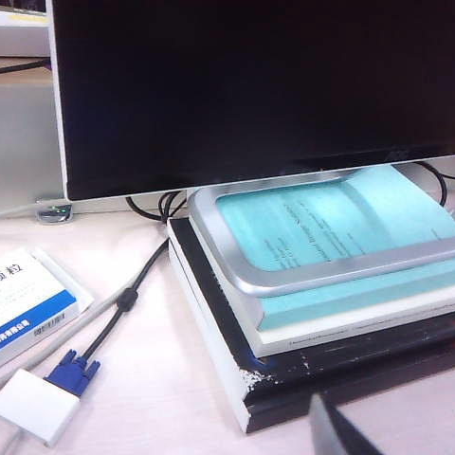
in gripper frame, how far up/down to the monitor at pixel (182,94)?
up by 2.6 centimeters
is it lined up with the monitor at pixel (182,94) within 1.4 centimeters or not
nope
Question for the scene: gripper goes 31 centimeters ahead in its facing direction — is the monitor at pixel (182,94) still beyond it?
nope
